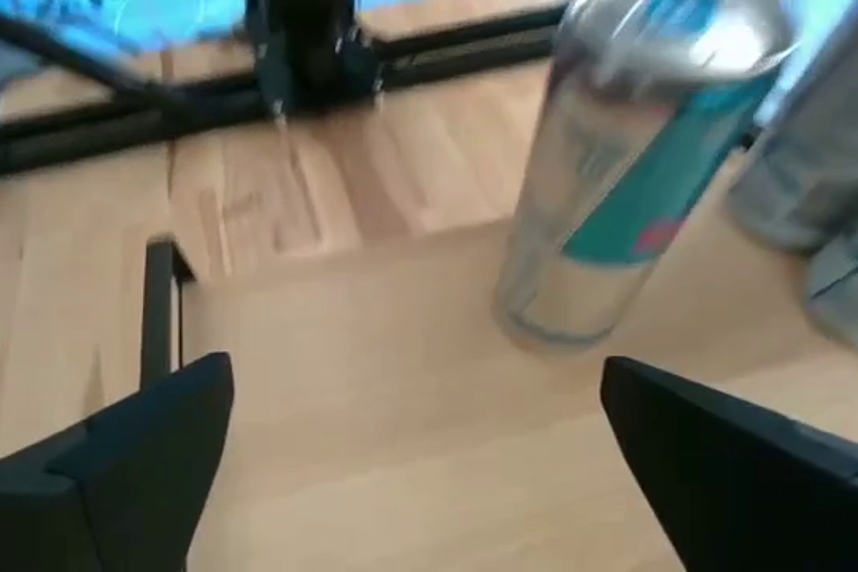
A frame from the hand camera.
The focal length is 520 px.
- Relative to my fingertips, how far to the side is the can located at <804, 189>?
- Right 16.9 centimetres
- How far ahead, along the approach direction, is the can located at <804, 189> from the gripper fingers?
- 12.2 centimetres
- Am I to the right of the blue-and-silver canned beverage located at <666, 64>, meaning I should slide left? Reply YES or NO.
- NO
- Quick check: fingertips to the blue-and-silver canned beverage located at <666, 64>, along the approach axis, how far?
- 3.1 centimetres
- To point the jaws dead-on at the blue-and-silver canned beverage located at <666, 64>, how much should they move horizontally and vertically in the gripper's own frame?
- Right 5.4 centimetres, up 6.2 centimetres
